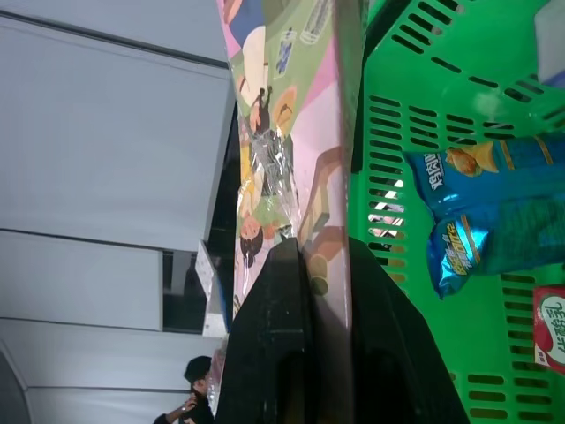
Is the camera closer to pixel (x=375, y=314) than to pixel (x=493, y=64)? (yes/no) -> yes
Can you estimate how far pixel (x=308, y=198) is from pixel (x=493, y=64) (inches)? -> 12.2 inches
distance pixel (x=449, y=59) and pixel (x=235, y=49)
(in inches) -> 9.6 inches
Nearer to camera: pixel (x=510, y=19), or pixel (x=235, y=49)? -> pixel (x=235, y=49)
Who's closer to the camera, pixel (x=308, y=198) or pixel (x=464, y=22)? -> pixel (x=308, y=198)
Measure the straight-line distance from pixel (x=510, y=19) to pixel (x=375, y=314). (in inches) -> 11.8 inches
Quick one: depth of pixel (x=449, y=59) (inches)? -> 12.4 inches
